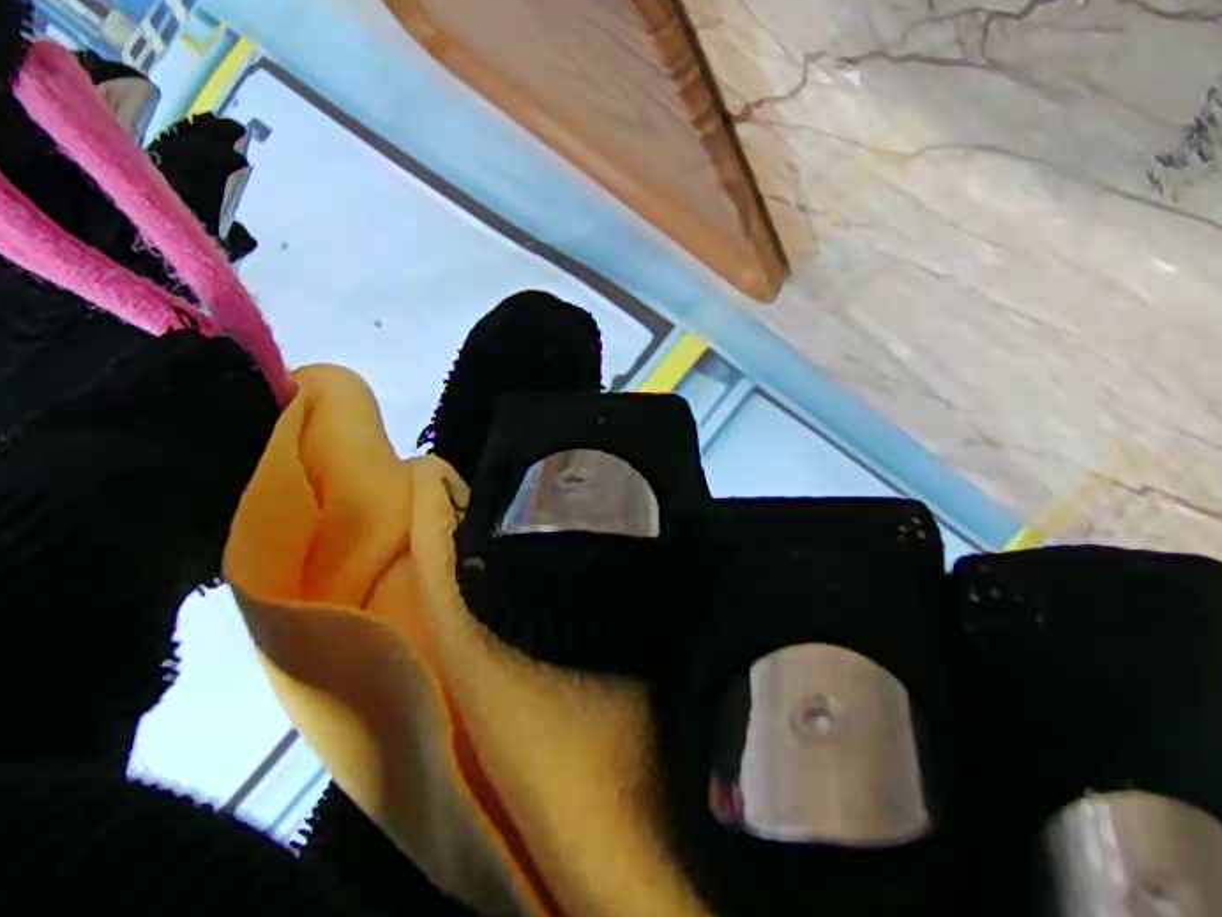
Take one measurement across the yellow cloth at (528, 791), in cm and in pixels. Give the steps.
True span ~ 2.0 cm
Edges: (437, 884), (635, 683)
Span in the image = sqrt((635 - 437)**2 + (884 - 683)**2) = 282 px
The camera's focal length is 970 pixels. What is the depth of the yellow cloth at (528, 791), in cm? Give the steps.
Distance = focal length * true span / span in the image = 970 * 2.0 / 282 = 6.9 cm
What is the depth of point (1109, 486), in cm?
33.4
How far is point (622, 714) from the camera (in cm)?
6.6
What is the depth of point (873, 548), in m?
0.066
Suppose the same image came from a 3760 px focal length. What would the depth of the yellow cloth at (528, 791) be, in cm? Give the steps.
Distance = focal length * true span / span in the image = 3760 * 2.0 / 282 = 26.7 cm
